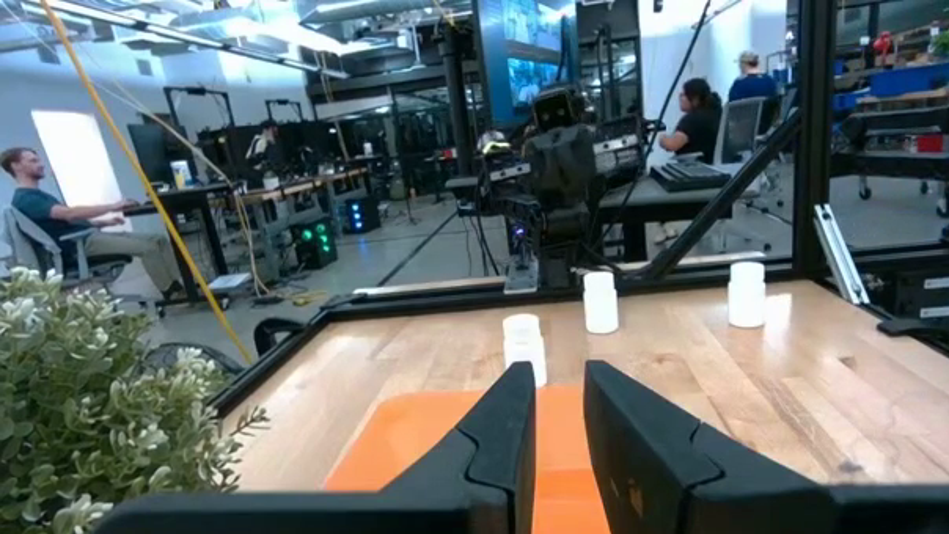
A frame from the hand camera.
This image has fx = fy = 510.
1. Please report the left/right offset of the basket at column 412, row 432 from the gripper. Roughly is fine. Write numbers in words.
Left eight centimetres.
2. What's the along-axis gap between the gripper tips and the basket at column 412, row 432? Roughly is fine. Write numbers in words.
Twenty-two centimetres.
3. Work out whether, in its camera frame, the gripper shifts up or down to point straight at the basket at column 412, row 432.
Down.
